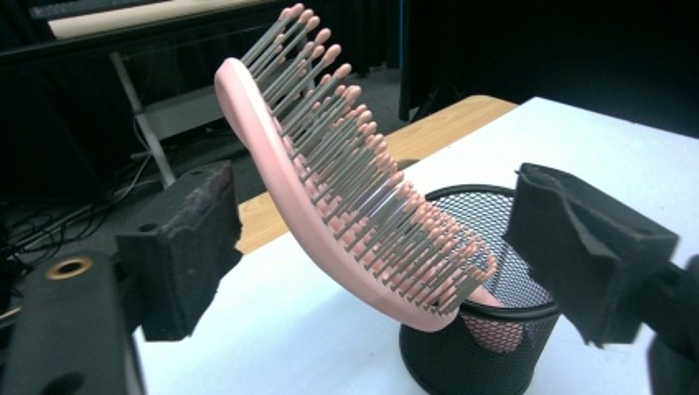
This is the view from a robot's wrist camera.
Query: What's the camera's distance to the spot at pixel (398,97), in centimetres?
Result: 206 centimetres
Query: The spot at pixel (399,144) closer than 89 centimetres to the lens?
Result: yes
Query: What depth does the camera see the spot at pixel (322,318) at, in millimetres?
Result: 260 millimetres
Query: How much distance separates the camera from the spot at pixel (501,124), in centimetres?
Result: 47 centimetres
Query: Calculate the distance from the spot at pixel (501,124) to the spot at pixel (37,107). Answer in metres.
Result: 1.37 metres
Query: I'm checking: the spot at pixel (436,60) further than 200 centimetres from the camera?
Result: no
